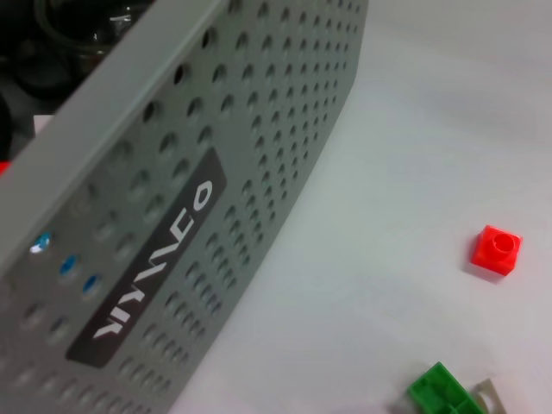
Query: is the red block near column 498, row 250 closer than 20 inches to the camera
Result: yes
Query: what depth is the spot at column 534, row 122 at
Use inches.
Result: 10.1 inches
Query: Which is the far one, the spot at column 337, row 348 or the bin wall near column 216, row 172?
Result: the spot at column 337, row 348
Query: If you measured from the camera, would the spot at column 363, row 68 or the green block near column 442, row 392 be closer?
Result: the green block near column 442, row 392
